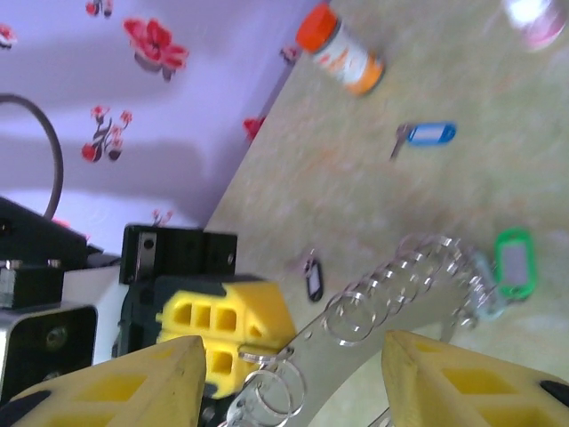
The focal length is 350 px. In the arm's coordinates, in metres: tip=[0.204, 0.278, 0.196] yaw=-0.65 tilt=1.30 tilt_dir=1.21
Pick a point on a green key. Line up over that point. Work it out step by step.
Green key: at (514, 263)
Spot straight below the gripper: below the image
Gap right in the image ≈ 0.030 m
Gap up in the image ≈ 0.092 m
Image right, in the arm's axes = (cos(yaw), sin(yaw)) = (cos(-0.65), sin(-0.65)) = (0.796, -0.605)
Image up, in the arm's axes = (-sin(yaw), cos(yaw)) = (0.605, 0.796)
Move = gap right × image right + gap up × image up = 0.030 × (0.796, -0.605) + 0.092 × (0.605, 0.796) = (0.080, 0.055) m
New position = tip + move = (0.204, 0.278) + (0.080, 0.055) = (0.284, 0.333) m
Length of the move = √(0.080² + 0.055²) = 0.097 m
Lined up to begin with (within 0.02 m)? 0.097 ≥ 0.02, so no
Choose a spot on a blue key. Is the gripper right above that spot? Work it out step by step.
Blue key: at (427, 134)
Spot straight below the gripper: below the image
Gap right in the image ≈ 0.018 m
Gap up in the image ≈ 0.241 m
Image right, in the arm's axes = (cos(yaw), sin(yaw)) = (cos(-0.65), sin(-0.65)) = (0.796, -0.605)
Image up, in the arm's axes = (-sin(yaw), cos(yaw)) = (0.605, 0.796)
Move = gap right × image right + gap up × image up = 0.018 × (0.796, -0.605) + 0.241 × (0.605, 0.796) = (0.160, 0.181) m
New position = tip + move = (0.204, 0.278) + (0.160, 0.181) = (0.364, 0.459) m
Length of the move = √(0.160² + 0.181²) = 0.242 m
Lined up (within 0.02 m)? 0.242 ≥ 0.02, so no
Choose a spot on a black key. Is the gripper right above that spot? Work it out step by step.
Black key: at (313, 280)
Spot straight below the gripper: below the image
Gap right in the image ≈ -0.148 m
Gap up in the image ≈ 0.160 m
Image right, in the arm's axes = (cos(yaw), sin(yaw)) = (cos(-0.65), sin(-0.65)) = (0.796, -0.605)
Image up, in the arm's axes = (-sin(yaw), cos(yaw)) = (0.605, 0.796)
Move = gap right × image right + gap up × image up = -0.148 × (0.796, -0.605) + 0.160 × (0.605, 0.796) = (-0.021, 0.217) m
New position = tip + move = (0.204, 0.278) + (-0.021, 0.217) = (0.183, 0.495) m
Length of the move = √((-0.021)² + 0.217²) = 0.218 m
Lined up (within 0.02 m)? 0.218 ≥ 0.02, so no
